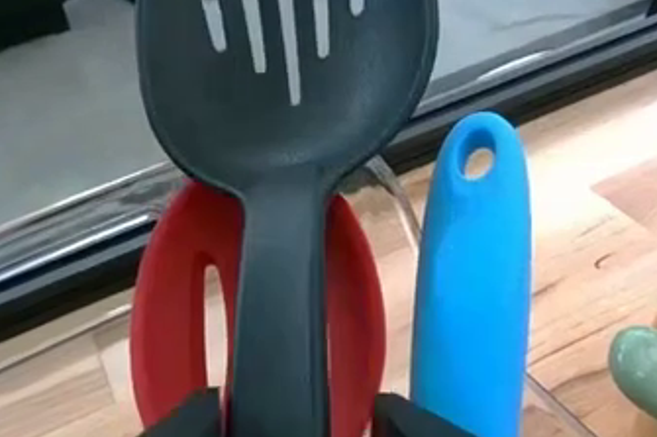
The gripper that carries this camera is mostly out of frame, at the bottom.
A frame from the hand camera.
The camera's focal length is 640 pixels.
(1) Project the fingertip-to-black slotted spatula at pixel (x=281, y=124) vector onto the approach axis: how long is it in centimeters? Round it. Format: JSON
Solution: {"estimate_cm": 5}
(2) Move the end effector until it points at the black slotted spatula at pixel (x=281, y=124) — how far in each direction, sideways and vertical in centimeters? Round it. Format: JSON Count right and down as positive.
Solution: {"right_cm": 0, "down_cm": -5}
